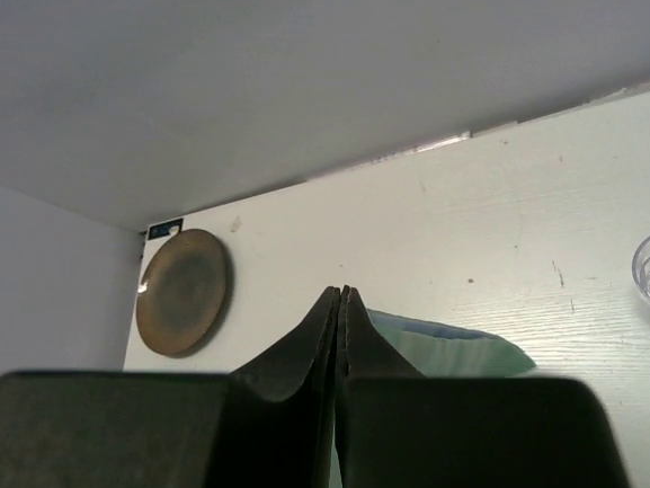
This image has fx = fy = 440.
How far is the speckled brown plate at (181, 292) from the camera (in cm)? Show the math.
Actual span ≈ 24.3 cm
Edges: (162, 353), (203, 230)
Span in pixels = sqrt((203 - 162)^2 + (353 - 230)^2) = 130 px
Depth = focal length * actual span / span in pixels = 440 * 24.3 / 130 = 82.2 cm
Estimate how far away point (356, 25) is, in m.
0.49
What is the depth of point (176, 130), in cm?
66.5
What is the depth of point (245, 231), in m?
0.83
